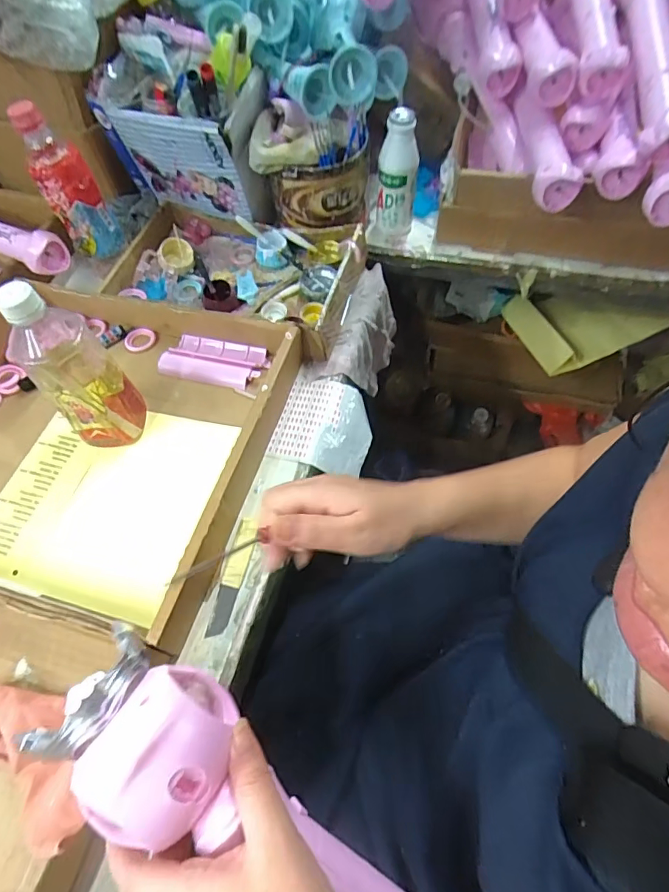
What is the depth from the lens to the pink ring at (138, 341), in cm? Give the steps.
Opposite edges: (123, 340), (157, 339)
True span parallel to the image plane ≈ 4.2 cm
Apparent span = sqrt((157 - 123)^2 + (340 - 339)^2) = 34 px
Focal length ≈ 480 px
Depth = focal length * true span / apparent span = 480 * 4.2 / 34 = 59.3 cm
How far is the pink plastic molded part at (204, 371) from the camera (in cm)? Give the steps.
Opposite edges: (158, 361), (250, 380)
True span parallel to the image plane ≈ 11.0 cm
Apparent span = sqrt((250 - 158)^2 + (380 - 361)^2) = 94 px
Depth = focal length * true span / apparent span = 480 * 11.0 / 94 = 56.2 cm
